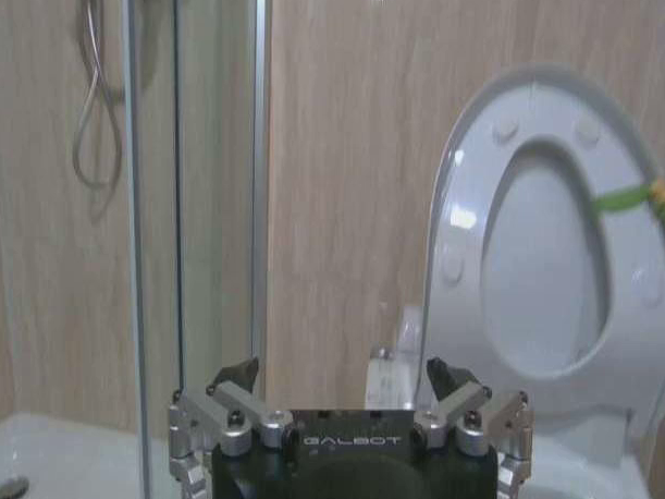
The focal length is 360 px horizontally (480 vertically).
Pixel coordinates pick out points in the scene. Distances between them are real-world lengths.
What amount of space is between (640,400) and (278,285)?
75.6cm

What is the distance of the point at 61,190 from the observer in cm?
103.3

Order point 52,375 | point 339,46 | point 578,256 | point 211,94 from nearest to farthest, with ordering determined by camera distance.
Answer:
point 578,256 → point 211,94 → point 339,46 → point 52,375

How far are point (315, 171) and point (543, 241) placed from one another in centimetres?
54.1

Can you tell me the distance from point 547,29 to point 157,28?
0.836 meters

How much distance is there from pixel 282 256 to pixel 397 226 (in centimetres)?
31.3

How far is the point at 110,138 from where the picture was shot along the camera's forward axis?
3.263 ft

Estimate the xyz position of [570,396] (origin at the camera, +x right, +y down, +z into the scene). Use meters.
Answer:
(0.362, 0.168, 0.532)

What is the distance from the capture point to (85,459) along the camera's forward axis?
1.034 m

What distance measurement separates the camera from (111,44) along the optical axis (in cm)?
96.3

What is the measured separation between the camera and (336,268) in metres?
0.932

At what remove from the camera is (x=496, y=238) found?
63.5 centimetres

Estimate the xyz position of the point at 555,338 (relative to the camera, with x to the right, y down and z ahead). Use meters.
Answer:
(0.391, 0.117, 0.617)

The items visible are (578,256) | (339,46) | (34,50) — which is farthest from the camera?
(34,50)

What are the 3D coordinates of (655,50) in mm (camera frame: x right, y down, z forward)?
(722, -333, 796)

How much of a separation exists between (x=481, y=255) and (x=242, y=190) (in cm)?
57.4

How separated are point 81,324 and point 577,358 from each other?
4.248 ft

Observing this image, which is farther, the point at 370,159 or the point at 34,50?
the point at 34,50

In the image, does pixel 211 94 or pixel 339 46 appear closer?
pixel 211 94

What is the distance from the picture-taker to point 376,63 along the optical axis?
89.0 cm

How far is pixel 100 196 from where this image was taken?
1.019 m

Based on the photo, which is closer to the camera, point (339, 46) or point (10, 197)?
point (339, 46)

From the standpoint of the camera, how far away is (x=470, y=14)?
84.9cm
